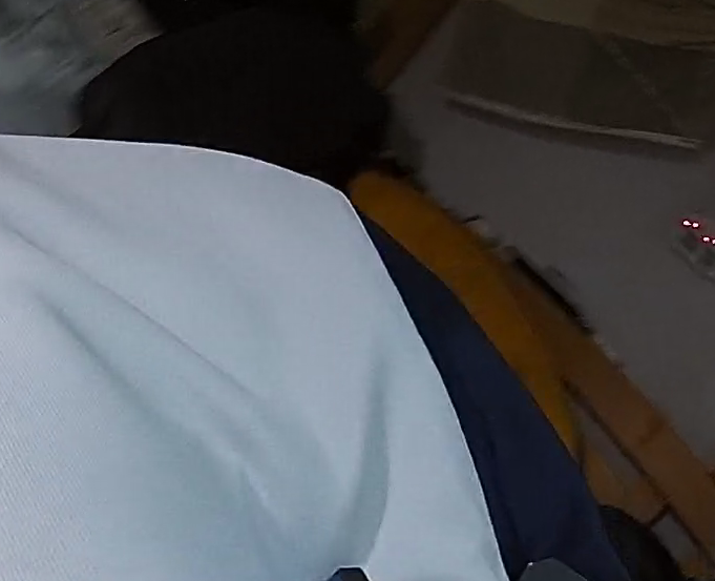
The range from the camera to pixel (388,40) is 130.4 cm.
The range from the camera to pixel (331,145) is 87.0 cm.
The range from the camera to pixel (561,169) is 109.8 cm.
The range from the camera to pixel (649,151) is 101.8 cm.
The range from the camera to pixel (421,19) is 131.4 cm.
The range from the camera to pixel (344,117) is 87.3 cm.
